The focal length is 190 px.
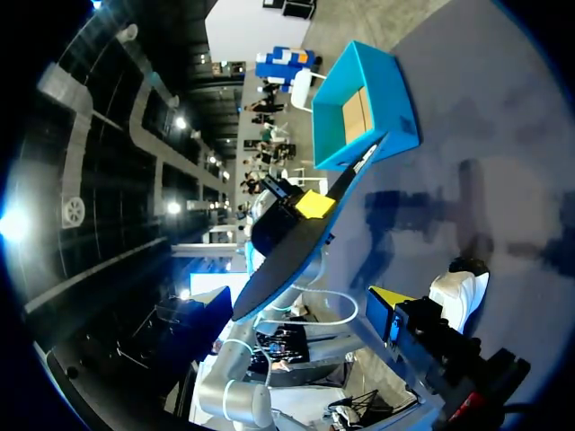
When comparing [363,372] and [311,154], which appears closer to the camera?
[363,372]

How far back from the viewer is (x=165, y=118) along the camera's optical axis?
174.57 inches

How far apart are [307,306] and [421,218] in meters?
4.062

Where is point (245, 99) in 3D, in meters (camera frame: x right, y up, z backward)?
(-1.960, 4.393, -5.604)

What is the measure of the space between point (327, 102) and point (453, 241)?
2.191ft

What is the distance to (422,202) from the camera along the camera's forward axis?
367 millimetres

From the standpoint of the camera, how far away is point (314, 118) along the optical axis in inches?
25.71

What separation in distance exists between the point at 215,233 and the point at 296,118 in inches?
193.38

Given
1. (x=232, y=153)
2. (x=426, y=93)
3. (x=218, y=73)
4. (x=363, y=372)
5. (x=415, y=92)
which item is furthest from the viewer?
(x=232, y=153)

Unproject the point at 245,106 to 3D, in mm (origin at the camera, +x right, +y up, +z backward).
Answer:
(-1949, 4110, -5695)

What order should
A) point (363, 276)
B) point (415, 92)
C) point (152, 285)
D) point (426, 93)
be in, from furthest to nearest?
point (152, 285)
point (363, 276)
point (415, 92)
point (426, 93)

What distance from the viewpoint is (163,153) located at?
15.433ft

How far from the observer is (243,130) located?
614.7 centimetres

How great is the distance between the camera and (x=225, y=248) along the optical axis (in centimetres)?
575.6

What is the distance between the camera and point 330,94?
1.942ft

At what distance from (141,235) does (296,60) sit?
582.2cm

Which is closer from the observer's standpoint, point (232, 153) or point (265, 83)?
point (265, 83)

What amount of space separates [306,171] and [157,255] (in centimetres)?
514.6

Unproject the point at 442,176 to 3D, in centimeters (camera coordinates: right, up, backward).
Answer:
(29.5, 9.2, -30.3)

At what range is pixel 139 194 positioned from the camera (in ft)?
12.874

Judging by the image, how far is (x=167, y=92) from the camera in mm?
4093

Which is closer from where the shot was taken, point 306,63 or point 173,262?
point 306,63

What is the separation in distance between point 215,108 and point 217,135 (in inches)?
47.03
